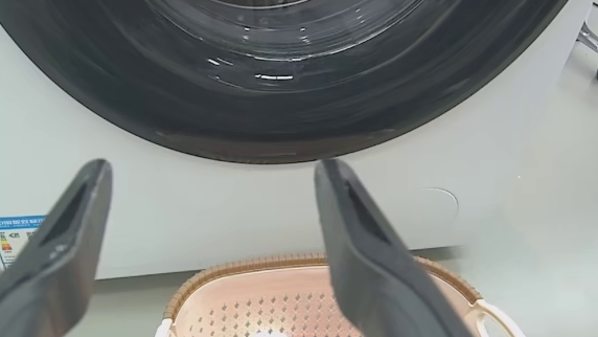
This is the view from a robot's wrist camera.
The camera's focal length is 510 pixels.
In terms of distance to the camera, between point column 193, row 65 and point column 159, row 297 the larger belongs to point column 159, row 297.
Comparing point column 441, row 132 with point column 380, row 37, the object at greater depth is point column 441, row 132.
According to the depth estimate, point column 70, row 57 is 0.385 m from the camera.
